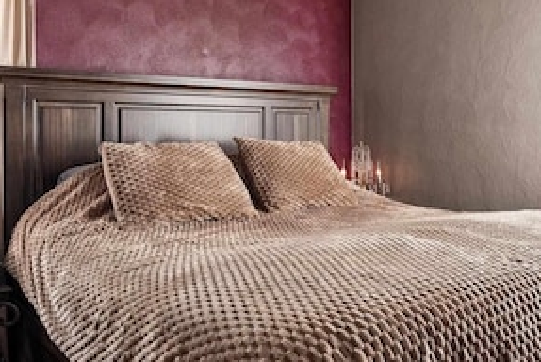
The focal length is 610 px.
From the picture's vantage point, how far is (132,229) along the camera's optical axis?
2.41m

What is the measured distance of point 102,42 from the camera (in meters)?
3.28

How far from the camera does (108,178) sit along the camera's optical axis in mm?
2593

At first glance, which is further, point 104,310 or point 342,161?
point 342,161

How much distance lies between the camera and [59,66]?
3.13 meters

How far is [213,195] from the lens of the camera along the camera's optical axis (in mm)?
2715

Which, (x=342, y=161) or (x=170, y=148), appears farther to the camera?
(x=342, y=161)

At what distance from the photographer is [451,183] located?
390cm

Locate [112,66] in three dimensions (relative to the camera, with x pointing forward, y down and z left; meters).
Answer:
(3.33, -0.63, 0.87)

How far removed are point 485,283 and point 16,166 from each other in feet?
6.94

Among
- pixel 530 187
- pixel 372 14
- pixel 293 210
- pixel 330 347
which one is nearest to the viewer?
pixel 330 347

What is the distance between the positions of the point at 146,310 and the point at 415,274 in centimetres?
67

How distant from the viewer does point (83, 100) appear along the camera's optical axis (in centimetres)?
296

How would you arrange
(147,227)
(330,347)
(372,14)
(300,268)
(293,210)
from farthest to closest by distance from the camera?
(372,14) → (293,210) → (147,227) → (300,268) → (330,347)

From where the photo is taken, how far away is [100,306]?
1.69 meters

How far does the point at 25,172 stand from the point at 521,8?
2.79 meters

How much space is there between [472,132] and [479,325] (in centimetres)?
254

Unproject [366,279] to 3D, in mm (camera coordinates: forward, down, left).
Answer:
(1503, 237, -232)

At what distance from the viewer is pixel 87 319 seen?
5.71 feet

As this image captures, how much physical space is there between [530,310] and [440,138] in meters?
2.51

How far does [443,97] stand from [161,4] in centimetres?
185

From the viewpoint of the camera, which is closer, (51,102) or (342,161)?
(51,102)

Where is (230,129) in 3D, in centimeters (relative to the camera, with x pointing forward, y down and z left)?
(350, -30, 23)
